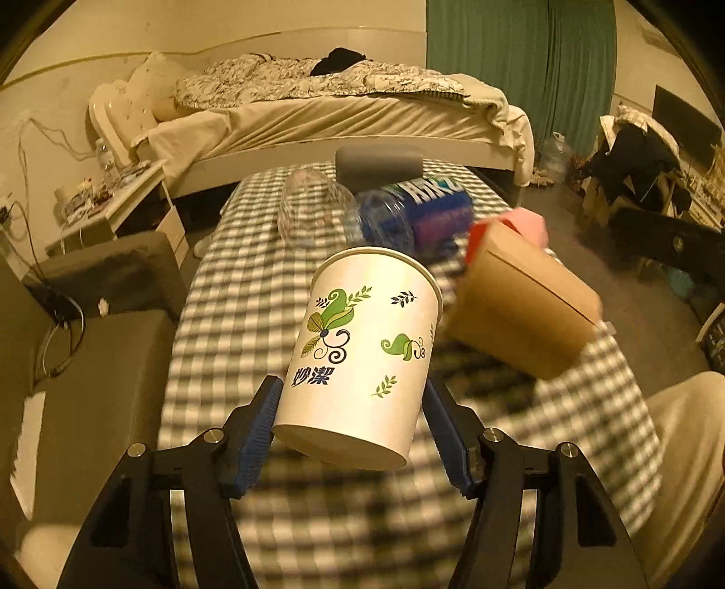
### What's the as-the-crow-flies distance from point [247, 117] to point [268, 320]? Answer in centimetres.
Roughly 111.0 centimetres in a straight line.

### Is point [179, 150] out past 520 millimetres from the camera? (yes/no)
yes

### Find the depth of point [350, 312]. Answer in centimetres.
That's 10.5 centimetres.

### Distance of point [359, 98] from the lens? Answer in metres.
Around 0.907 metres.

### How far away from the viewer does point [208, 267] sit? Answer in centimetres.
It's roughly 25.2 centimetres from the lens.

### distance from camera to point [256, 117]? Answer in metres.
That's 0.892 metres.

